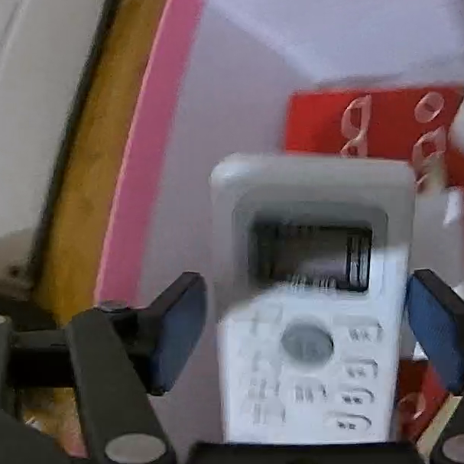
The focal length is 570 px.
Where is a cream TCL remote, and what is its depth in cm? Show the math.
Location: (295, 335)
Edge pixels: (214, 299), (403, 299)
Size in pixels = 403 - 214 = 189 px
True size ≈ 4.5 cm
Depth = focal length * true size / size in pixels = 570 * 4.5 / 189 = 13.6 cm
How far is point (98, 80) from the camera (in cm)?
123.1
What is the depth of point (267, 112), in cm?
24.7
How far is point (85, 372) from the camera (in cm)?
7.3
